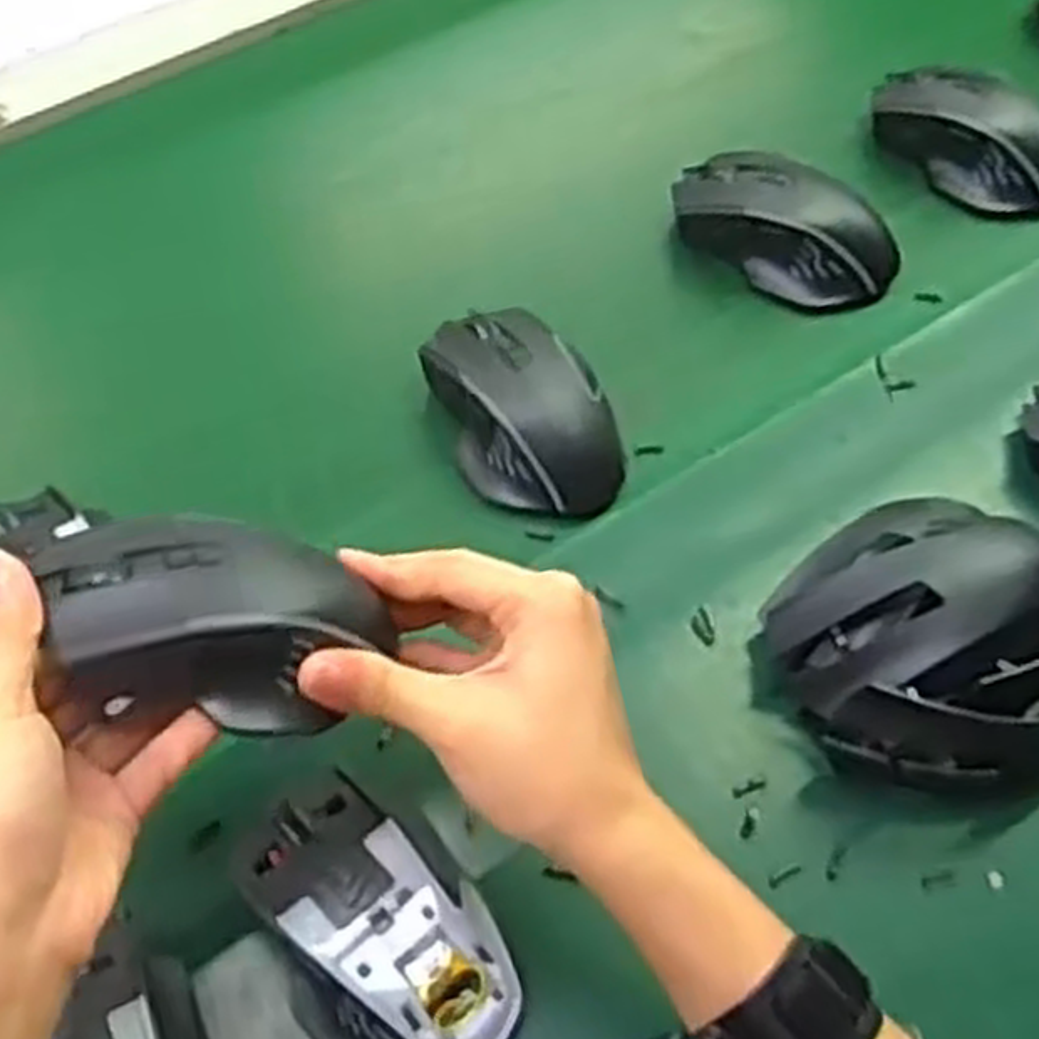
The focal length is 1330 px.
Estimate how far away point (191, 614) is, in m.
0.40
